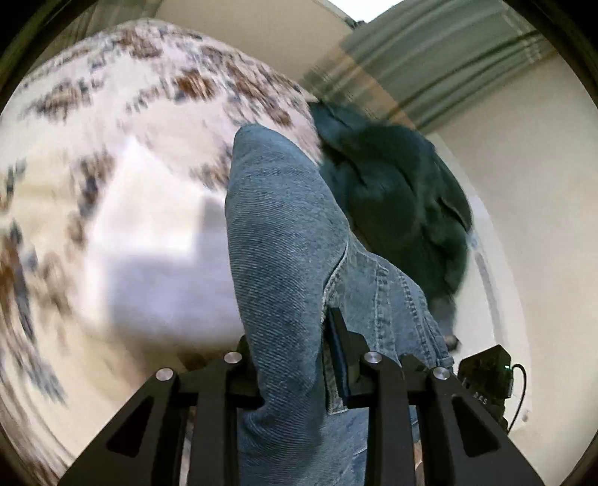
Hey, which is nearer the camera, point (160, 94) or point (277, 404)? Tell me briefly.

Point (277, 404) is closer to the camera.

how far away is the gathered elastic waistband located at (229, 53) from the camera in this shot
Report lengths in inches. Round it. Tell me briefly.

I can't answer that: there isn't a gathered elastic waistband in the photo.

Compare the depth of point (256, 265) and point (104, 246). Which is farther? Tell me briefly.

Point (104, 246), I'd say.

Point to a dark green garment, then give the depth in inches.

(396, 194), 22 inches

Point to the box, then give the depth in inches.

I can't tell, because I don't see any box.

